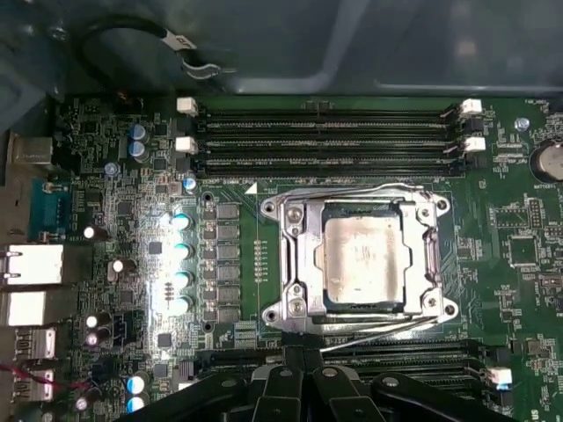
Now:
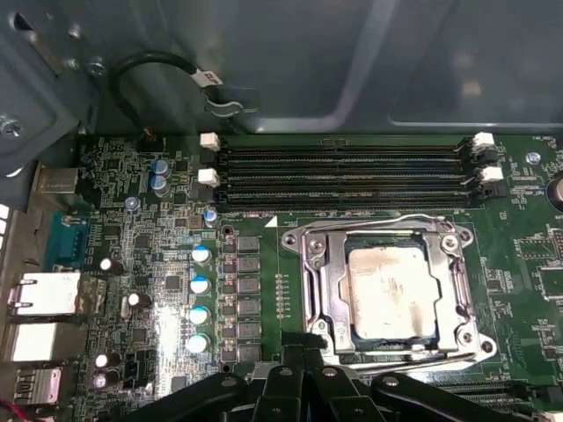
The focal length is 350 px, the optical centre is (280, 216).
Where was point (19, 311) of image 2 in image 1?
[9, 281]
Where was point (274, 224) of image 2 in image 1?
[254, 191]
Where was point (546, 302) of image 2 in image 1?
[511, 269]
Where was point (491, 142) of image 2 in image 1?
[478, 110]
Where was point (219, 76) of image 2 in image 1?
[192, 39]
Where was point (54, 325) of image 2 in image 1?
[43, 293]
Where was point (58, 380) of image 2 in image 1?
[53, 339]
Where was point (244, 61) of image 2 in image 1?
[218, 24]
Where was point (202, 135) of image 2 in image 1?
[179, 100]
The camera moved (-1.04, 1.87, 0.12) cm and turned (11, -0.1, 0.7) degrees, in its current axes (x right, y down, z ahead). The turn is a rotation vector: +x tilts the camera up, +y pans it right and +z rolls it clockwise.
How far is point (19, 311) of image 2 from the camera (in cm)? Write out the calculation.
Same point in image 1: (9, 281)
Lens distortion: small
Without the rotation = (9, 281) rotated by (-11, 0.1, -0.7) degrees = (-4, 357)
Parallax in y = 357 − 311 = 46 px
Pixels from centre = 357 − 216 = 141 px
Depth = (focal length × move down − pixels from centre × move ahead) / parallax = (350 × 1.87 − 141 × 0.12) / 46 = (654.5 − 16.92) / 46 = 637.58 / 46 = 13.9 cm
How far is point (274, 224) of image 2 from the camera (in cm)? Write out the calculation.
Same point in image 1: (254, 191)
Lens distortion: small
Without the rotation = (254, 191) rotated by (-11, 0.1, -0.7) degrees = (255, 259)
Parallax in y = 259 − 224 = 35 px
Pixels from centre = 259 − 216 = 43 px
Depth = (focal length × move down − pixels from centre × move ahead) / parallax = (350 × 1.87 − 43 × 0.12) / 35 = (654.5 − 5.16) / 35 = 649.34 / 35 = 18.6 cm
